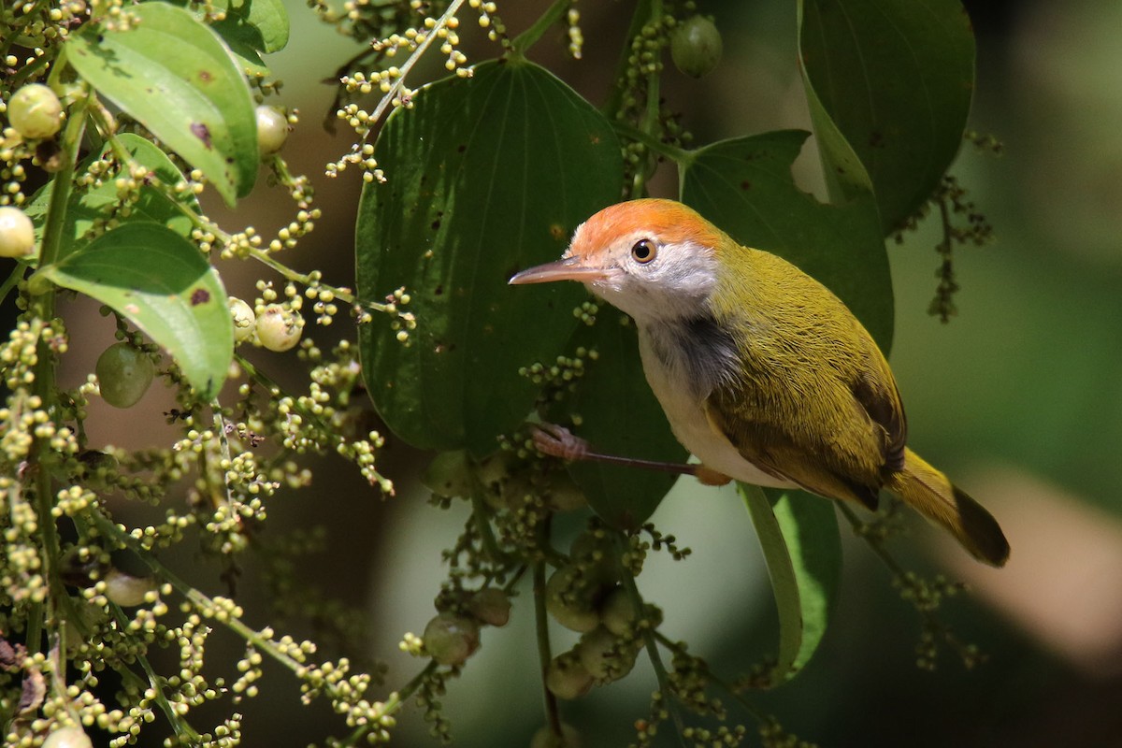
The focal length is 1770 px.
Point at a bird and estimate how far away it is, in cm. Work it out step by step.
Pixel: (758, 366)
Edge pixels: (580, 224), (1004, 561)
Span in pixels = √((1004 − 580)² + (561 − 224)²) = 542 px
Real span ≈ 10.3 cm
Depth = focal length × real span / span in pixels = 1770 × 10.3 / 542 = 33.6 cm
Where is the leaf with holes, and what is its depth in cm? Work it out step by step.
Pixel: (471, 242)
Edge pixels: (427, 444), (522, 61)
Span in pixels = √((522 − 427)² + (444 − 61)²) = 395 px
Real span ≈ 6.9 cm
Depth = focal length × real span / span in pixels = 1770 × 6.9 / 395 = 30.9 cm
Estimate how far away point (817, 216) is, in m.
0.326
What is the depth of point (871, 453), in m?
0.342
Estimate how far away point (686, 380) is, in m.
0.332
